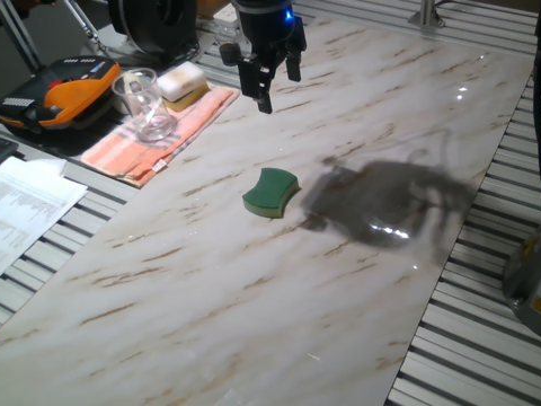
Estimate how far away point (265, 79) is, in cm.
76.3
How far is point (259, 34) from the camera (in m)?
0.72
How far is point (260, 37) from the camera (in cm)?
72.1
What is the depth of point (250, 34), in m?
0.72
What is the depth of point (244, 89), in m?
0.76
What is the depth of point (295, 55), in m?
0.82
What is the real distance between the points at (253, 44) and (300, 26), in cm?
10.3
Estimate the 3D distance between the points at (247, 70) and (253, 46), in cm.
3.7
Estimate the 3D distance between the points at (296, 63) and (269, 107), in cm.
9.3
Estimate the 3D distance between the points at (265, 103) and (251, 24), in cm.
12.2
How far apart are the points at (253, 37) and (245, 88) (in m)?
0.07
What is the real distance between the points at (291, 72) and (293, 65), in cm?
1.6
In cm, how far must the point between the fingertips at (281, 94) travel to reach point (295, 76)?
4.4
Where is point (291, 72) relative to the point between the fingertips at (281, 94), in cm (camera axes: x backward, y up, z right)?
-1.7, 3.9, 1.4
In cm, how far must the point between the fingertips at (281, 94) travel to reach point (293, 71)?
4.6
